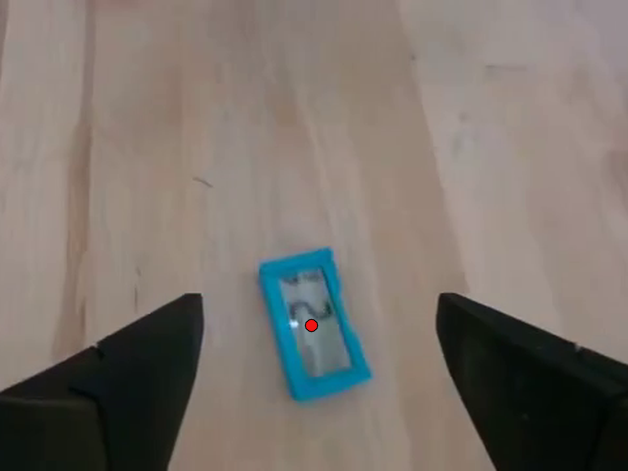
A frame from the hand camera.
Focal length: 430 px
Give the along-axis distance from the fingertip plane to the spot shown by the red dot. ~0.077 meters
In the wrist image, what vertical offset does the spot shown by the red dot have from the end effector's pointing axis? down by 0.054 meters
